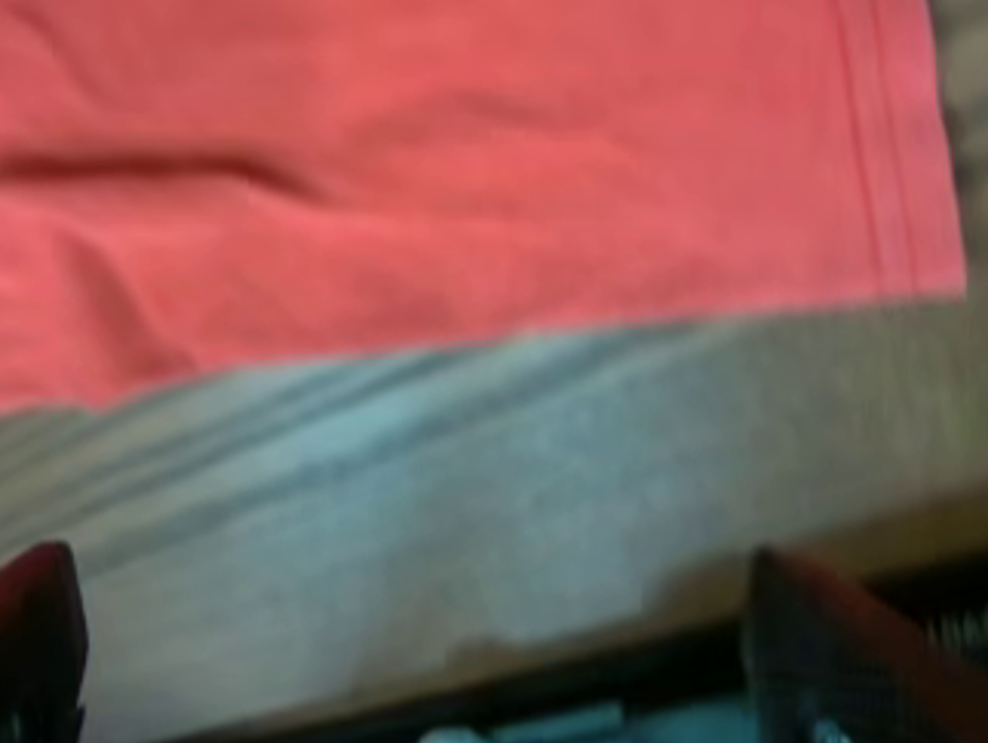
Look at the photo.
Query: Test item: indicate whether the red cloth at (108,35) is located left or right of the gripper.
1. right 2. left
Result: 2
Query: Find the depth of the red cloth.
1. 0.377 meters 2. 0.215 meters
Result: 2
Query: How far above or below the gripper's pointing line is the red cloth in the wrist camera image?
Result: up by 0.020 meters
